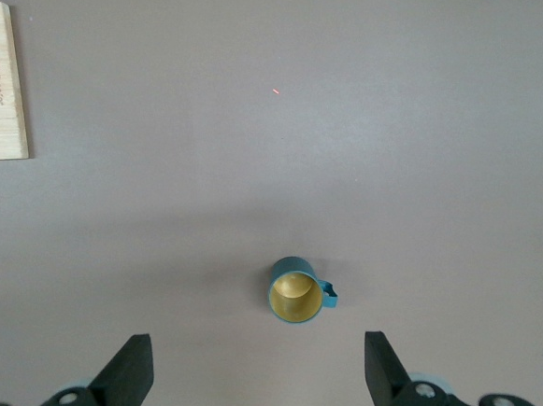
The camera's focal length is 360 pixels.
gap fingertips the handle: 39.2cm
